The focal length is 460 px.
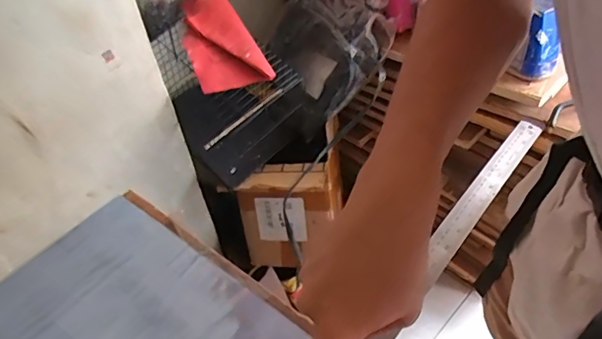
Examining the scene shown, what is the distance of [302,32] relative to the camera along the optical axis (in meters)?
0.881

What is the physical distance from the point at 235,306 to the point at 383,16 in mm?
622

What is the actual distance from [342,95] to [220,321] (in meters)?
0.540

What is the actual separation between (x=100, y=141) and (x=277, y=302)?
0.421 metres

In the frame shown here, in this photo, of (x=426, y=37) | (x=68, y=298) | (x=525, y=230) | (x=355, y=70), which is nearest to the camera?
(x=426, y=37)

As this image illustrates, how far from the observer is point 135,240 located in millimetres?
447

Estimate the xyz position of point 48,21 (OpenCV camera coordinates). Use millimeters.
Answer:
(-290, -169, 547)

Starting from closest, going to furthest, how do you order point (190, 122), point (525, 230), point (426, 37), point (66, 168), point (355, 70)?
point (426, 37)
point (525, 230)
point (66, 168)
point (355, 70)
point (190, 122)

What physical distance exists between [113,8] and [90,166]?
9.14 inches

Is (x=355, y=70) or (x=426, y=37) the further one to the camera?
(x=355, y=70)

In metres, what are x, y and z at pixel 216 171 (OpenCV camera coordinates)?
(-0.154, 0.004, 0.859)

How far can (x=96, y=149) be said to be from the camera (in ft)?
2.246

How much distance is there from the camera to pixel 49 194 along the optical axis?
2.206 feet

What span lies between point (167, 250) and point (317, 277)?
0.202 m

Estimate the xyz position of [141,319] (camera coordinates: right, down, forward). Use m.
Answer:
(-0.132, 0.125, 0.390)

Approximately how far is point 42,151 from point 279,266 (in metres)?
0.545

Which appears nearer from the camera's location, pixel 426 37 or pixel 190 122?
pixel 426 37

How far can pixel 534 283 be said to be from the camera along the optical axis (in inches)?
17.79

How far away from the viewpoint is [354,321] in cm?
27.2

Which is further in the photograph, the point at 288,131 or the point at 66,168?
the point at 288,131

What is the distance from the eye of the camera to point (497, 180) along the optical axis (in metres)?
0.507

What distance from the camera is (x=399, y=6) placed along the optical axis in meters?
0.815

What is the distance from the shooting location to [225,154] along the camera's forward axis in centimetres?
86.2
